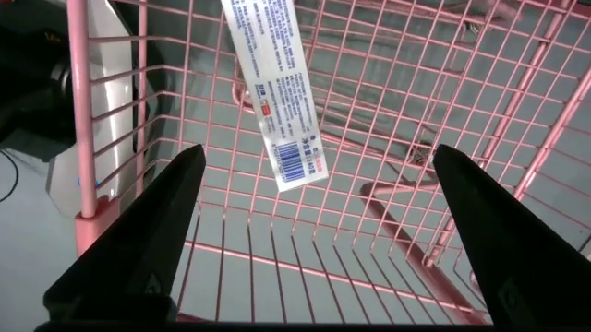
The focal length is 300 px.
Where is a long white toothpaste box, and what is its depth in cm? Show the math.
Location: (275, 88)
Opposite edges: (250, 96), (309, 80)
Size in pixels = √((309 - 250)² + (96 - 80)²) = 61 px
True size ≈ 4.3 cm
Depth = focal length · true size / size in pixels = 300 · 4.3 / 61 = 21.1 cm
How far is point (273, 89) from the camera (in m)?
0.209
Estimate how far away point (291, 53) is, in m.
0.200
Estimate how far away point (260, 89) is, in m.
0.208
